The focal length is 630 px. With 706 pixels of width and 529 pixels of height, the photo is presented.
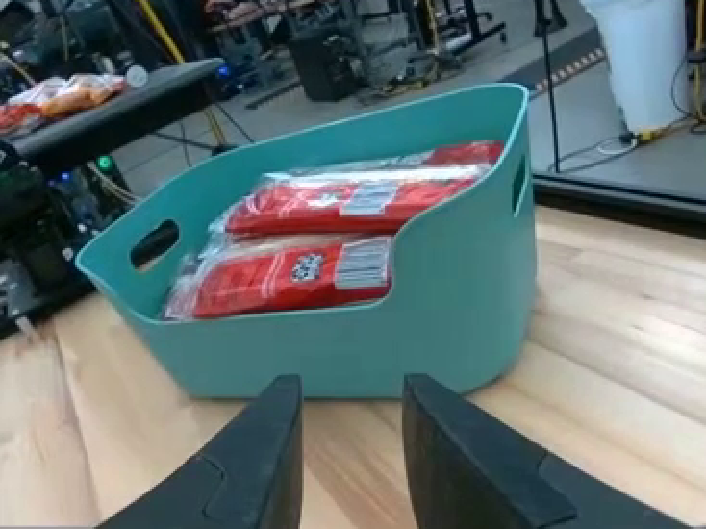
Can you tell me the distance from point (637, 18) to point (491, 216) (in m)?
2.815

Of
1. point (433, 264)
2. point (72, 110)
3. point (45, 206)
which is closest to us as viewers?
point (433, 264)

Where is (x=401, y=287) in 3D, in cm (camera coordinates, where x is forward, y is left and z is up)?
(30.7, -2.2, -1.1)

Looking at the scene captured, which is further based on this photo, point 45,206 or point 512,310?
point 45,206

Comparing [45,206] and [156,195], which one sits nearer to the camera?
[156,195]

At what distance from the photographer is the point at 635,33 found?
273.8 centimetres

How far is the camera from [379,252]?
348mm

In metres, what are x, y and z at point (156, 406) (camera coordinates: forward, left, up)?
(0.455, 0.149, -0.108)

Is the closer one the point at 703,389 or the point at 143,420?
the point at 703,389

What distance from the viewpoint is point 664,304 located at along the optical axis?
0.376m

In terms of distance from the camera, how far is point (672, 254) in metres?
0.419

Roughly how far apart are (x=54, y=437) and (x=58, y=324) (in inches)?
9.82

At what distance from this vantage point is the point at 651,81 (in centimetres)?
281.8

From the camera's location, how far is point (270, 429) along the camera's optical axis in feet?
0.261

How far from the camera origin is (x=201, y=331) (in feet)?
1.205

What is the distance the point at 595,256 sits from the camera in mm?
446

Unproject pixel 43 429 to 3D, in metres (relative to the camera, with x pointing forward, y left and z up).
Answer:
(0.478, 0.252, -0.134)

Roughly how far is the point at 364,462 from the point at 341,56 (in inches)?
192.34

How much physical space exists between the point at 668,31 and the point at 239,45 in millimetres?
3507

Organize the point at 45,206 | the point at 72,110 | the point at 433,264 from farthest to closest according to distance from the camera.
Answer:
1. the point at 72,110
2. the point at 45,206
3. the point at 433,264

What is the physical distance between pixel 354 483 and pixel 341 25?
16.477 feet

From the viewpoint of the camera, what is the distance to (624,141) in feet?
9.395

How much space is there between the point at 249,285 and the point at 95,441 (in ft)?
0.629
